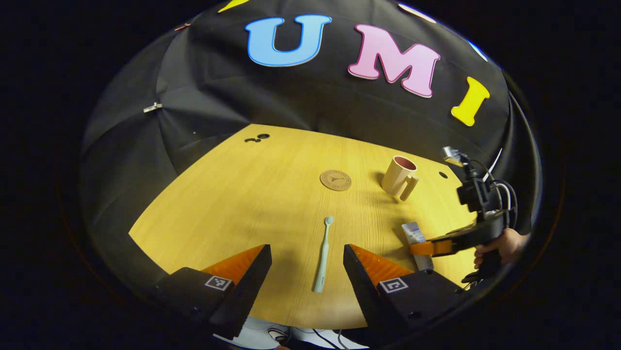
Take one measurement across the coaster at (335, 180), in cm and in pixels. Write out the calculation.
Real span ≈ 9.3 cm
Edge pixels: (319, 177), (351, 183)
Apparent span = √((351 − 319)² + (183 − 177)²) = 33 px
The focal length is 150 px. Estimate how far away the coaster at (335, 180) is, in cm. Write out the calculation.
Distance = focal length × real span / apparent span = 150 × 9.3 / 33 = 42.3 cm
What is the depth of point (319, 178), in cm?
43.6
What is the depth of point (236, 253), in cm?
22.3
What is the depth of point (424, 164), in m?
0.611
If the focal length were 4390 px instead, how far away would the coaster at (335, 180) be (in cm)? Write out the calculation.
Distance = focal length × real span / apparent span = 4390 × 9.3 / 33 = 1237.2 cm
